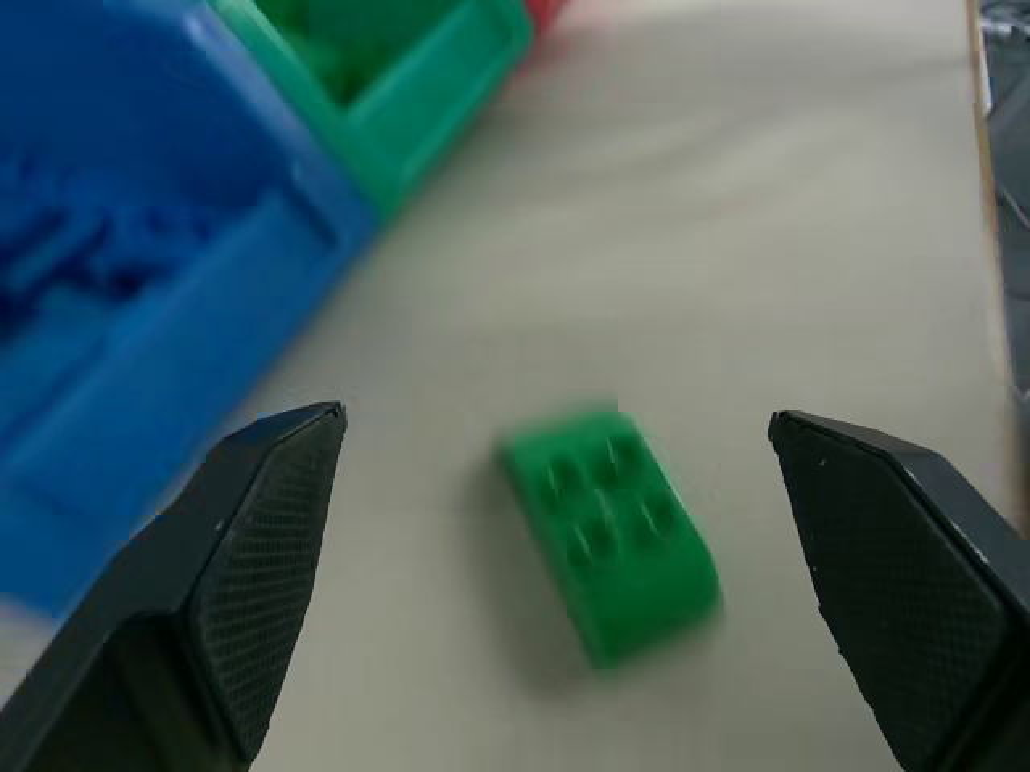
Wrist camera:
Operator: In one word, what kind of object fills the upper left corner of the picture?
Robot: Bin
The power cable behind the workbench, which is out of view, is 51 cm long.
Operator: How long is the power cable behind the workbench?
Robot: The power cable is 51 cm long.
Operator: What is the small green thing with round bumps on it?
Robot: a toy building brick
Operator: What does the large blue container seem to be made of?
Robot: It seems to be made of plastic.
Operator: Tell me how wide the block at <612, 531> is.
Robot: 3.4 cm
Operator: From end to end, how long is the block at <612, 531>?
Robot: 5.7 cm
